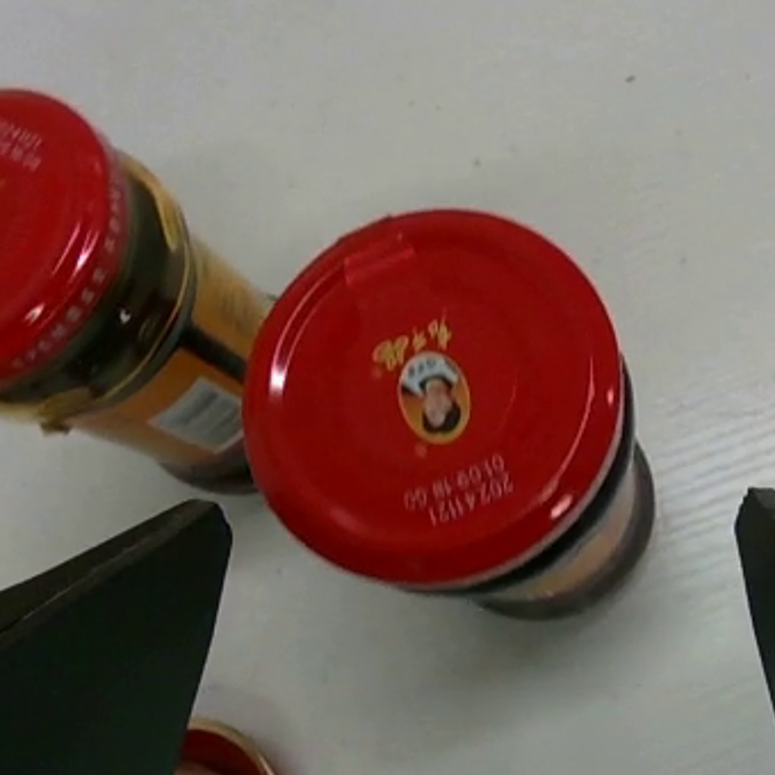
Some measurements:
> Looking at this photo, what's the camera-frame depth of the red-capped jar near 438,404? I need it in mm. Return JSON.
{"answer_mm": 148}
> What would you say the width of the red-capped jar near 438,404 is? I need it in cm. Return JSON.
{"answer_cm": 6.9}
